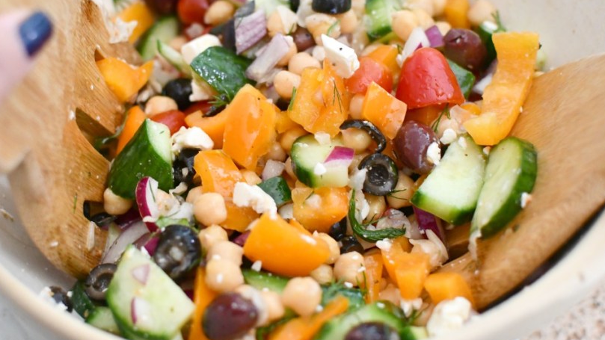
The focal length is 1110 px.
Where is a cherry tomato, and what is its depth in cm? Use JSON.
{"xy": [428, 81], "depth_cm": 47.0}
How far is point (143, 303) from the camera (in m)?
0.41
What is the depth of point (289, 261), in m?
0.43
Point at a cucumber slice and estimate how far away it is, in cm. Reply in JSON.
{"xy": [347, 323], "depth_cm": 40.5}
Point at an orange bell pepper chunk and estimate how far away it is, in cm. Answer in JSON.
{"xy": [505, 88], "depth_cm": 47.2}
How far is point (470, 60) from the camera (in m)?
0.50
